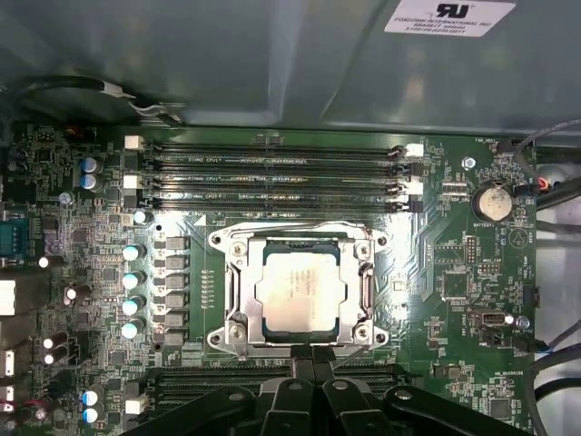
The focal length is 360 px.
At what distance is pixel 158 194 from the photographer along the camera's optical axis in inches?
7.78

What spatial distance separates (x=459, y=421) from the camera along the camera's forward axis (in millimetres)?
95

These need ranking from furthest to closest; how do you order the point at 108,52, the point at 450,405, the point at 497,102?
the point at 497,102, the point at 108,52, the point at 450,405

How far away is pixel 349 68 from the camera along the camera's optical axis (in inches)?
5.19

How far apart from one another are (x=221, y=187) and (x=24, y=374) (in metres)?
0.145

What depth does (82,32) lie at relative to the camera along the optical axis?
11.5cm

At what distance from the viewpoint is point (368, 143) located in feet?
0.681

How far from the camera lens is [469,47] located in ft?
0.375

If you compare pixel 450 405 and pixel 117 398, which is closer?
pixel 450 405

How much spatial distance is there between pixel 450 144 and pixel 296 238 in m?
0.109

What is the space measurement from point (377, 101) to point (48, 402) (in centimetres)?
22.4

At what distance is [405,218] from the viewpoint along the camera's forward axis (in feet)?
0.693

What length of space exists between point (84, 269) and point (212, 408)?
0.137m

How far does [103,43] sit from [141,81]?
32mm

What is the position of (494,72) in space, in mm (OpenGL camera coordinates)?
(76, 56, -132)

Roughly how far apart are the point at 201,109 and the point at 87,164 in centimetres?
6.8

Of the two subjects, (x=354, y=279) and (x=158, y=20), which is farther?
(x=354, y=279)

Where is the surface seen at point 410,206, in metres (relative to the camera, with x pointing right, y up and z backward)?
(0.066, 0.009, -0.196)

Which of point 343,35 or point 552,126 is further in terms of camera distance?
point 552,126

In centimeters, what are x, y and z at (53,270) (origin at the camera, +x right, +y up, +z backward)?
(-13.1, -2.6, -19.7)

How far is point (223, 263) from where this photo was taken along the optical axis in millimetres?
203

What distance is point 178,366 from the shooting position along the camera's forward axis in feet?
0.660

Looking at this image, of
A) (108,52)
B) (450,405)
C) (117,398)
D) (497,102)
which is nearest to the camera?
(450,405)
